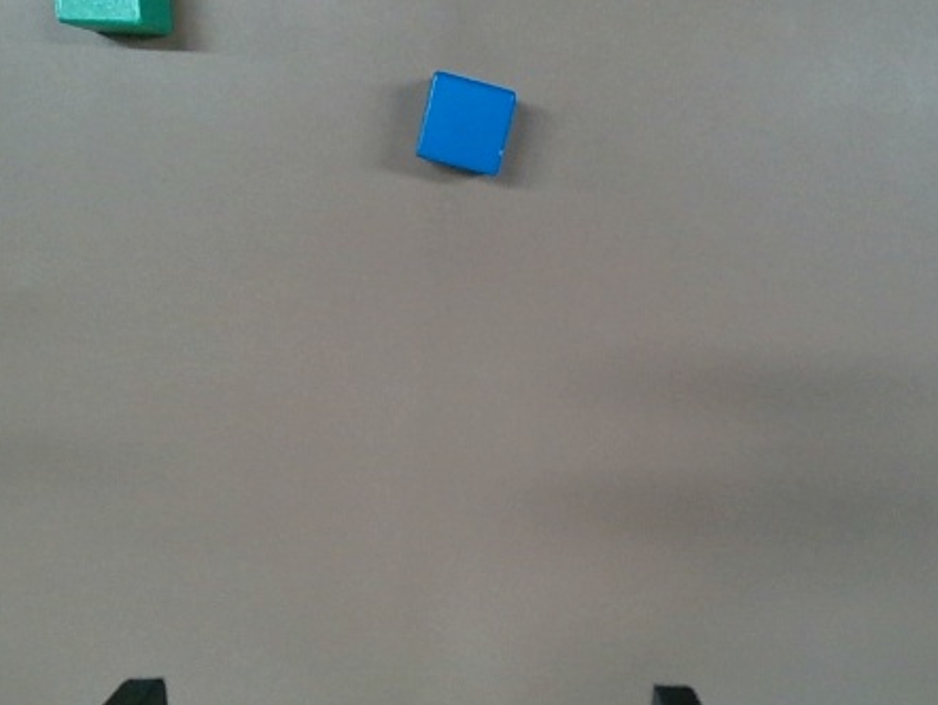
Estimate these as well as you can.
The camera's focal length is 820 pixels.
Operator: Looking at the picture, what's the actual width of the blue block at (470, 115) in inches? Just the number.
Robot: 1.9
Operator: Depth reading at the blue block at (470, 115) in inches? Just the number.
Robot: 18.8
